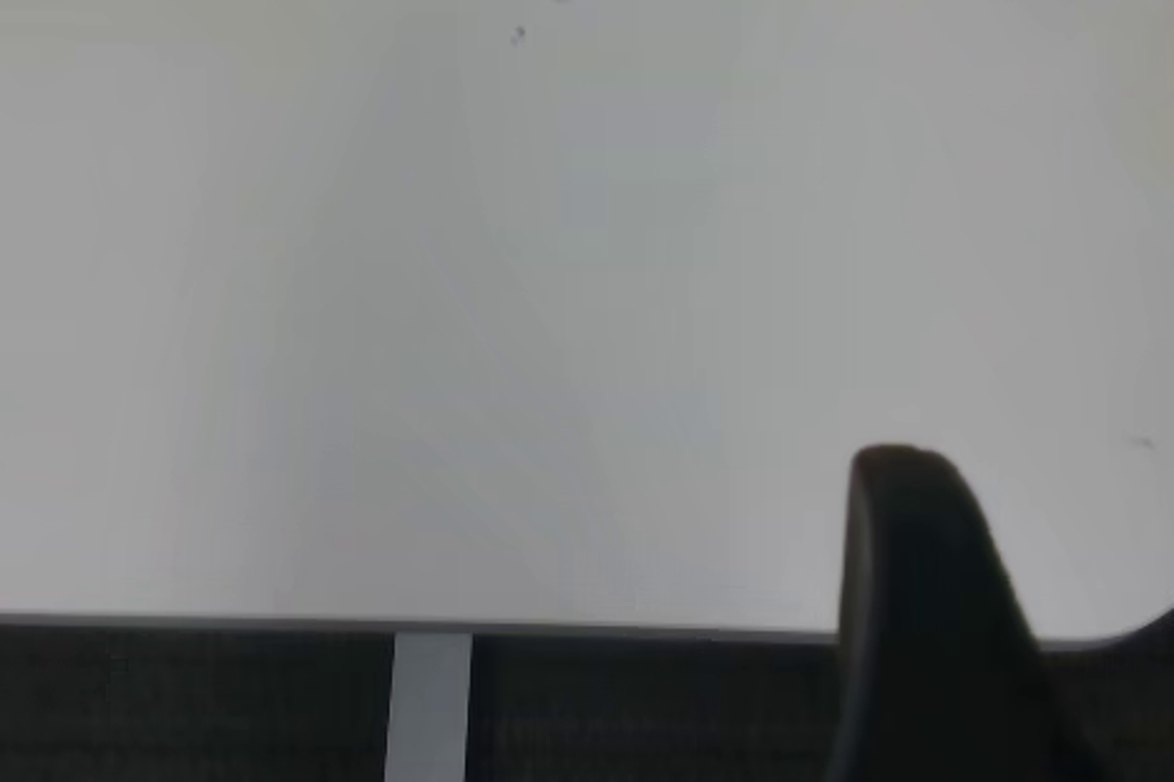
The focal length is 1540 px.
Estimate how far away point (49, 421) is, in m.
0.499
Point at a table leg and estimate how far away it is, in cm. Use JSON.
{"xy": [426, 748], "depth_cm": 116.9}
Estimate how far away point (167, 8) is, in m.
0.568
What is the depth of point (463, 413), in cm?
49.8
